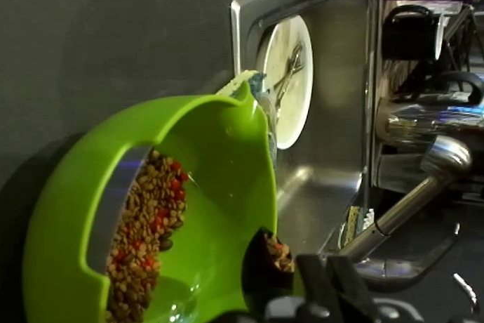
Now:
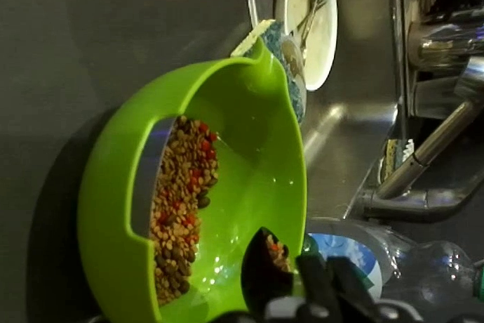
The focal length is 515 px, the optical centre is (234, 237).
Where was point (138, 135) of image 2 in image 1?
[108, 159]
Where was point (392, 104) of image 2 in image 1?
[357, 173]
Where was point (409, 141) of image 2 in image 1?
[370, 210]
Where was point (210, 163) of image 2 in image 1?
[177, 204]
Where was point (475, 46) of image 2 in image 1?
[438, 128]
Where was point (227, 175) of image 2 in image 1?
[194, 219]
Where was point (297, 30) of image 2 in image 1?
[273, 89]
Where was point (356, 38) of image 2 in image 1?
[328, 106]
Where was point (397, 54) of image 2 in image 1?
[365, 125]
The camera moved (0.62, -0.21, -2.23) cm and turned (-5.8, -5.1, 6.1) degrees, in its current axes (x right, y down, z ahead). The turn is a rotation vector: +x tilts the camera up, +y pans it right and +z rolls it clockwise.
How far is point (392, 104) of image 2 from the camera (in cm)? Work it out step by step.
Match in image 1: (357, 173)
Lens distortion: small
Corrected for the turn = (357, 173) rotated by (5.8, 5.1, -6.1) degrees = (399, 101)
Disparity in x = 399 - 392 = 7 px, too small to triangulate
Depth ≈ 101.4 cm
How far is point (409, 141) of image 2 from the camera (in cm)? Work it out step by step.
Match in image 1: (370, 210)
Lens distortion: small
Corrected for the turn = (370, 210) rotated by (5.8, 5.1, -6.1) degrees = (416, 138)
Disparity in x = 416 - 409 = 7 px, too small to triangulate
Depth ≈ 107.6 cm
